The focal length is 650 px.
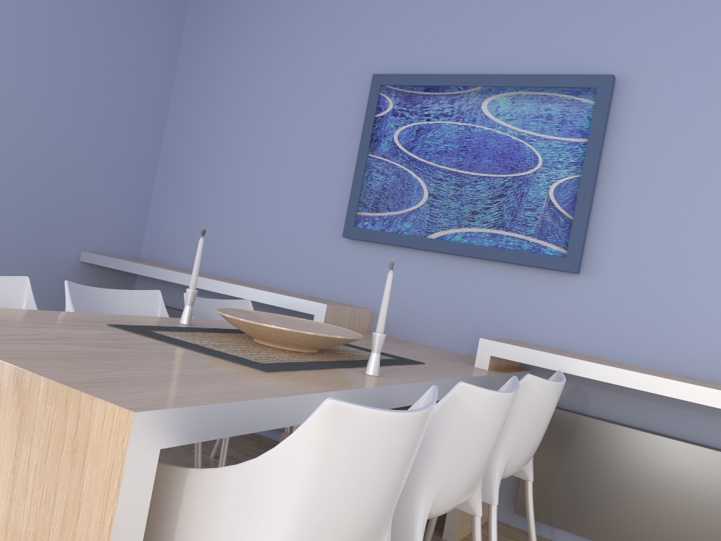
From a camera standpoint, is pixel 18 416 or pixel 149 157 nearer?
pixel 18 416

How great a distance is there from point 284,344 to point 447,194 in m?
1.52

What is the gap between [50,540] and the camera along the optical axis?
3.52ft

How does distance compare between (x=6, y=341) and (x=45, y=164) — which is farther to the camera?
(x=45, y=164)

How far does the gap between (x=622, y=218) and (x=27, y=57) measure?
317 centimetres

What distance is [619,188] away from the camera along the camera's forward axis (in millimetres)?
2928

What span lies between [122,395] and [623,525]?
7.71 ft

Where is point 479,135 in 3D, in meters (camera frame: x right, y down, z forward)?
(0.58, -0.66, 3.21)

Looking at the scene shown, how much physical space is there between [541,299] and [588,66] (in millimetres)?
1110

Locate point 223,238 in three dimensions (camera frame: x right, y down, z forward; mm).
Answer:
(-849, -196, 4044)

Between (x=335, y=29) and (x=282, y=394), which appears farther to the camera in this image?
(x=335, y=29)

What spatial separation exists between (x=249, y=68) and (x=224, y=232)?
1.03m

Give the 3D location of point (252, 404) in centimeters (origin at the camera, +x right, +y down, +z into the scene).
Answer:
(-21, 26, 126)

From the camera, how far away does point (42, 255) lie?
12.4 feet

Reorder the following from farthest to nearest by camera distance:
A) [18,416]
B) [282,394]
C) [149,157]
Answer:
[149,157], [282,394], [18,416]

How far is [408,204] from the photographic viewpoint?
11.0ft

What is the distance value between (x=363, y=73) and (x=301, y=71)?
432 millimetres

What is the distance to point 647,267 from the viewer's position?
2.84 m

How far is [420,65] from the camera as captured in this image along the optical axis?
3.49 meters

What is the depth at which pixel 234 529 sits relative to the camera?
1.08 m

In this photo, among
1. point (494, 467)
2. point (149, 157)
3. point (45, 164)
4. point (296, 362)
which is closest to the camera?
point (296, 362)

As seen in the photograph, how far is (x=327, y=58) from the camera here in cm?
380

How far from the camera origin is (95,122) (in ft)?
12.9
